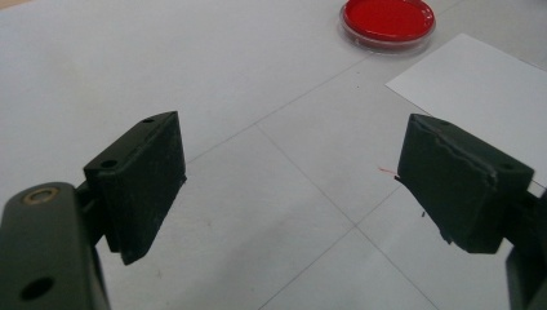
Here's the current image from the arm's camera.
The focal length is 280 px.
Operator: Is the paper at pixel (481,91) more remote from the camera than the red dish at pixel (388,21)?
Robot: no
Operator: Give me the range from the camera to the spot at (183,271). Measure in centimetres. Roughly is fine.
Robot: around 14 centimetres
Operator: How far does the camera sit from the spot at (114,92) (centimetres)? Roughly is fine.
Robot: around 21 centimetres
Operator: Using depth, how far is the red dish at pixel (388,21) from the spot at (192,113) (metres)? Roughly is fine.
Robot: around 0.18 metres
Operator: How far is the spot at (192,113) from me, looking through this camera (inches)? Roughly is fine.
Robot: around 8 inches
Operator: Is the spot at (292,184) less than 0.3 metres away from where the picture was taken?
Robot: yes
